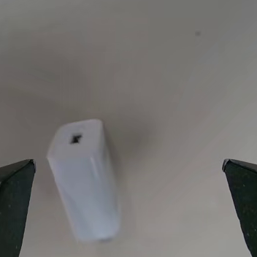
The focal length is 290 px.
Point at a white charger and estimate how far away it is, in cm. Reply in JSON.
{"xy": [84, 189], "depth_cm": 11.1}
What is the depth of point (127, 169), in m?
0.146
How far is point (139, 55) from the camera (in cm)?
12.1
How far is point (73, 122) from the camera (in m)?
0.135
